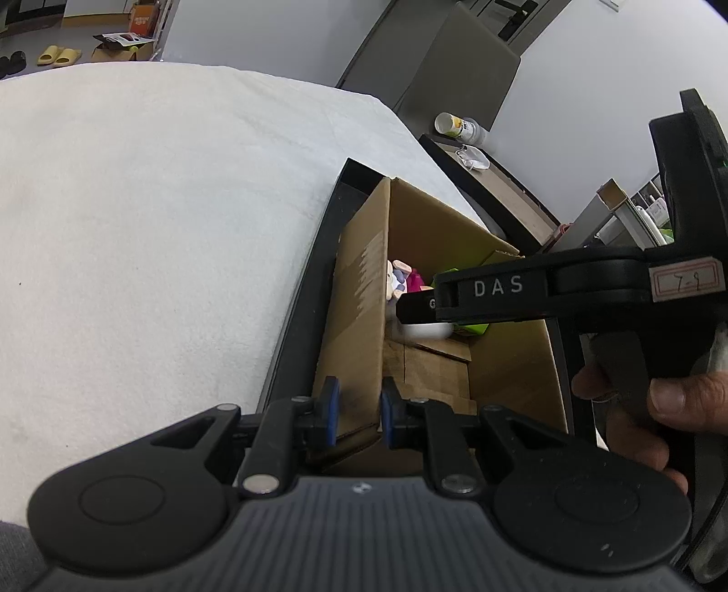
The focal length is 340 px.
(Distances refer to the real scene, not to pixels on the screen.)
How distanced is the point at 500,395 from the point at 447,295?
0.17 m

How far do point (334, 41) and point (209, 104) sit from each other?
4.369 feet

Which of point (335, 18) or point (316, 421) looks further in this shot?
point (335, 18)

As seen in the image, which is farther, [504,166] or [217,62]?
[217,62]

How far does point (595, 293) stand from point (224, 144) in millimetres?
392

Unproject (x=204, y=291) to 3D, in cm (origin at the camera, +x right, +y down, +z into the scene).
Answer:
(-11.7, -0.9, 23.6)

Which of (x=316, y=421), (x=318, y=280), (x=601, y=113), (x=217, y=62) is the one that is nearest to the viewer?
(x=316, y=421)

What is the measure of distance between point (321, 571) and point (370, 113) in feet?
2.32

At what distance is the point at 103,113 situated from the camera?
10.63 inches

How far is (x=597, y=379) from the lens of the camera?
0.13 metres

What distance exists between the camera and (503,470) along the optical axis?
68 mm

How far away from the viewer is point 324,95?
0.56 meters

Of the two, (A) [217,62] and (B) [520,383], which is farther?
(A) [217,62]

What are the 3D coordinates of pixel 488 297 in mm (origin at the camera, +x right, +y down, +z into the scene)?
(46, -2, 115)

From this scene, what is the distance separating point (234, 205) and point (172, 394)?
0.19 m

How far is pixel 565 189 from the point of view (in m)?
0.84

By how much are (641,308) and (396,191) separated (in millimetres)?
204

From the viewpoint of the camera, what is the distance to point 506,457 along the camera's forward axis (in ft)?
0.22

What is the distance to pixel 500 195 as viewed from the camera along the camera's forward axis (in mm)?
811

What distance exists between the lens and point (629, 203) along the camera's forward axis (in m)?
0.39

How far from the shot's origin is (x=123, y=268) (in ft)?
0.68

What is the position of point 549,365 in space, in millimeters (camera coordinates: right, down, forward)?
(141, 46, 223)

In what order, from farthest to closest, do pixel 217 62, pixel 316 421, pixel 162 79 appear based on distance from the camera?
pixel 217 62 > pixel 162 79 > pixel 316 421
